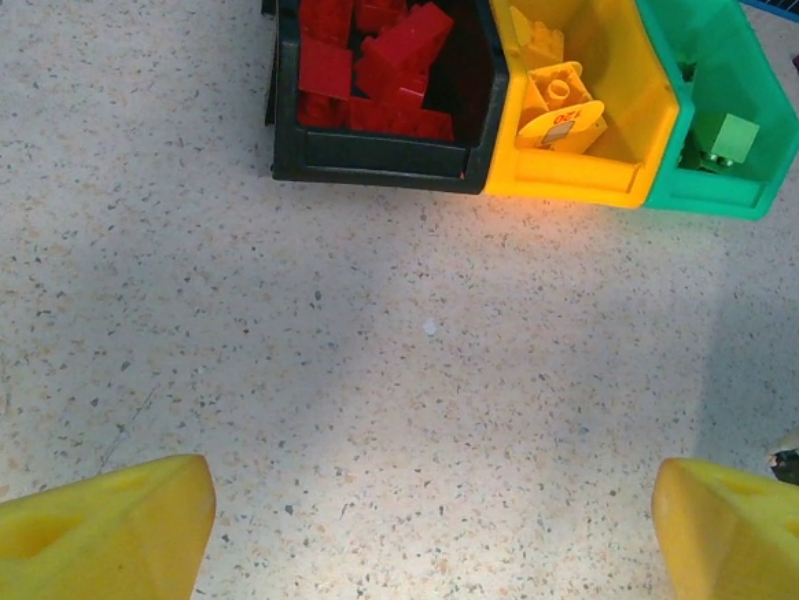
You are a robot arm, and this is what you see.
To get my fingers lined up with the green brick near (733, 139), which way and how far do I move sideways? From here, 0.217 meters right.
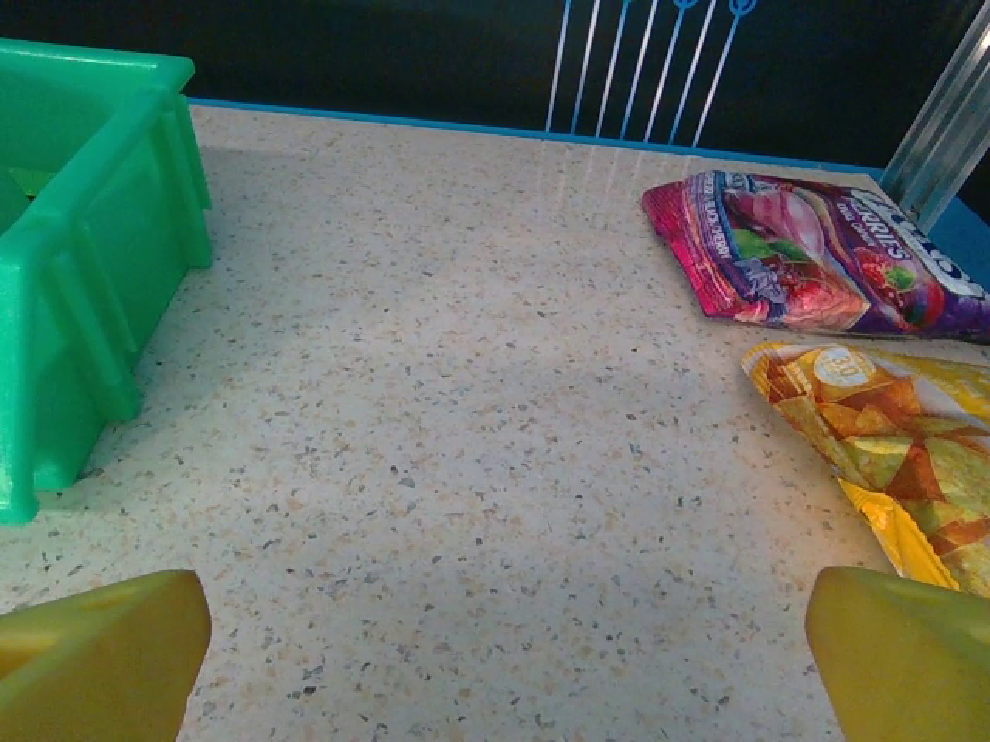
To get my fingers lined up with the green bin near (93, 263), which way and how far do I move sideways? From here, 0.117 meters left.
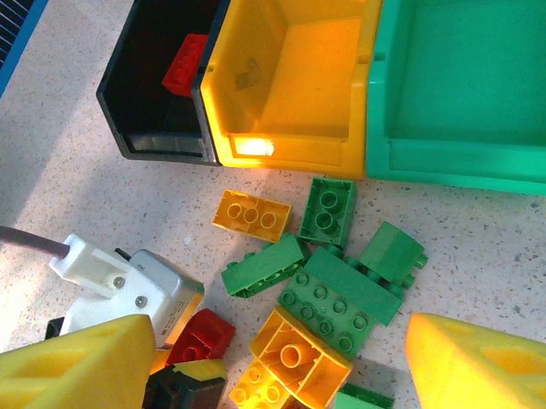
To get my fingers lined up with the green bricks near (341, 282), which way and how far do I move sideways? From here, 0.041 meters right.
